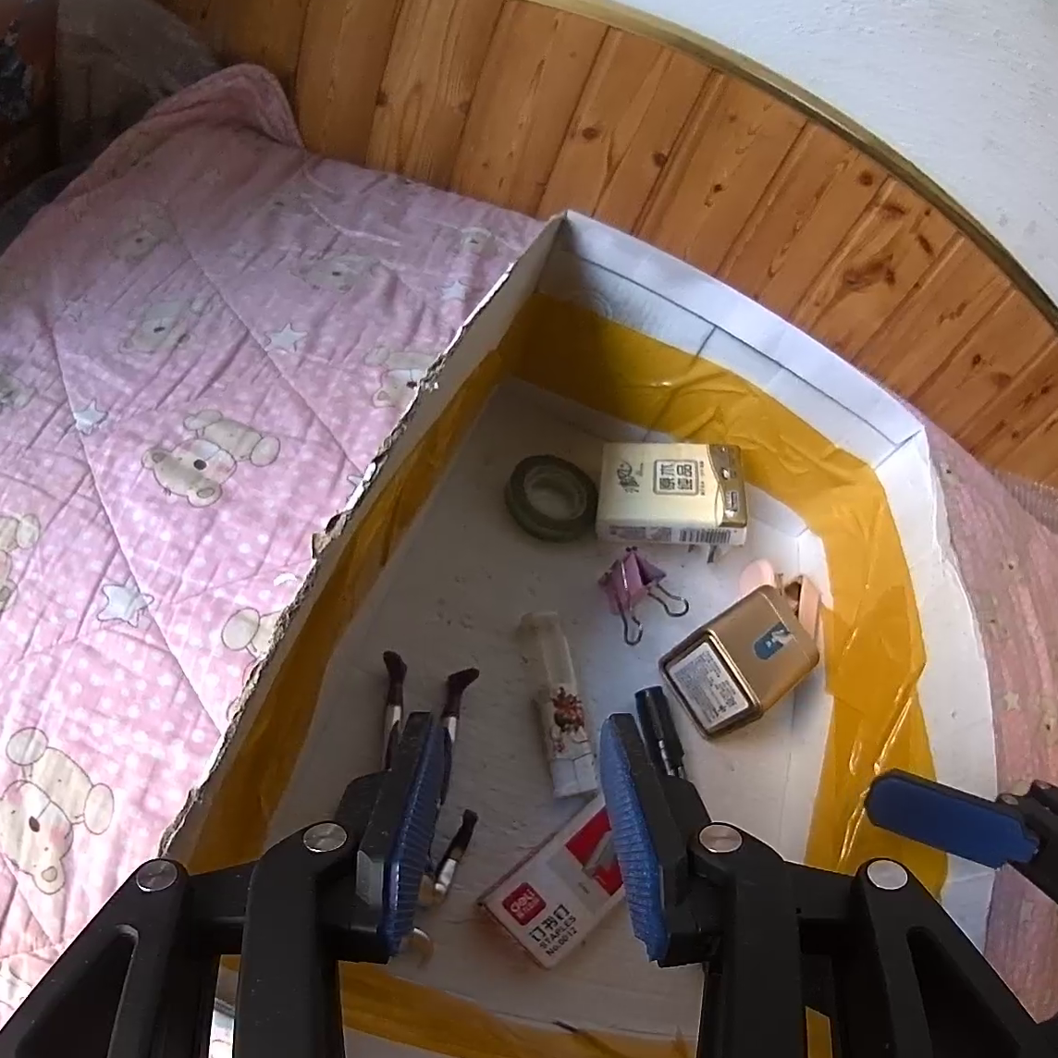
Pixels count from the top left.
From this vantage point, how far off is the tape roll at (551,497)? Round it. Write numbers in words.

Twenty-nine centimetres.

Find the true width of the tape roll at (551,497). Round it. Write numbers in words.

Five centimetres.

